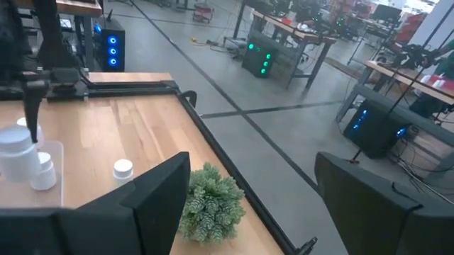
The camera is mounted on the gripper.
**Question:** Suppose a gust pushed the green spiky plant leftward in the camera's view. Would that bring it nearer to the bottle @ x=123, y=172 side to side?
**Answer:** yes

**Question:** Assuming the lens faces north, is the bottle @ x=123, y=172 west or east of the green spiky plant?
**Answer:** west

